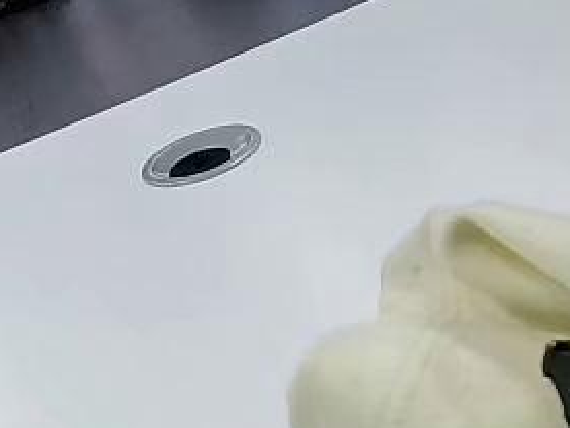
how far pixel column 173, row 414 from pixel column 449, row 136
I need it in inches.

7 inches

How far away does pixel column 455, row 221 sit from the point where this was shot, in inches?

5 inches

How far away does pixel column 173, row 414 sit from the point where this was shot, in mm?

181 millimetres

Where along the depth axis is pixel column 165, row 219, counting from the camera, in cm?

31 centimetres

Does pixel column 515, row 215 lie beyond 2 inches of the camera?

yes

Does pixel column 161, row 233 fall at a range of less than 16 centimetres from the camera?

no

